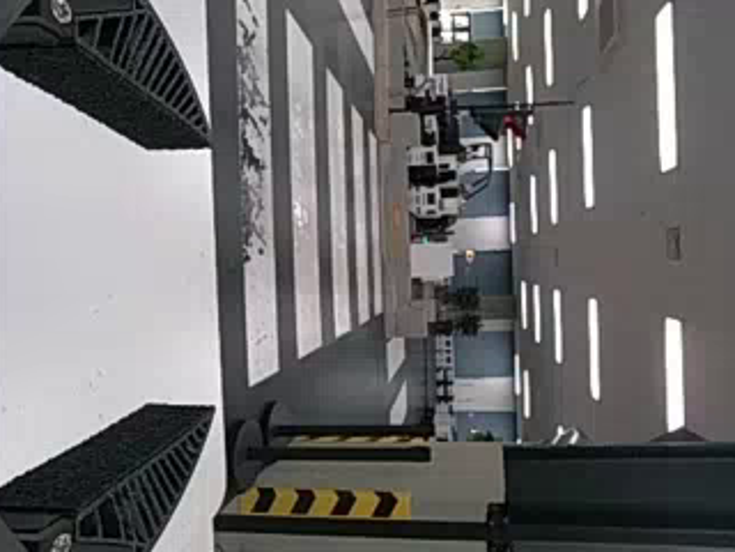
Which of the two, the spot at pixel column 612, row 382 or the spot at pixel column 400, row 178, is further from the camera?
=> The more distant is the spot at pixel column 400, row 178.
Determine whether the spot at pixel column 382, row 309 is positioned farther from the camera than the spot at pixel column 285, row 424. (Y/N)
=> Y
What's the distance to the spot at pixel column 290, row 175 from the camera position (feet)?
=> The spot at pixel column 290, row 175 sits about 10.5 ft away.
